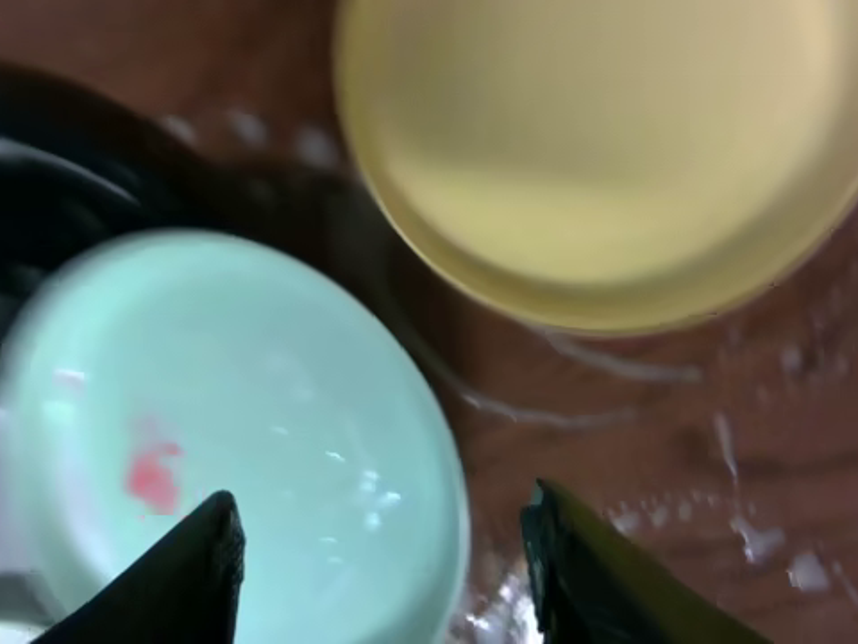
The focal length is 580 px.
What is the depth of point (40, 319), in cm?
21.4
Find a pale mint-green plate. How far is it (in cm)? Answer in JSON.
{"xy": [192, 347], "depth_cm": 22.0}
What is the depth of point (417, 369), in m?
0.222
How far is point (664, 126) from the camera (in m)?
0.210
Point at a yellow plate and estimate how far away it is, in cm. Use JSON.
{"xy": [617, 149], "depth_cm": 21.2}
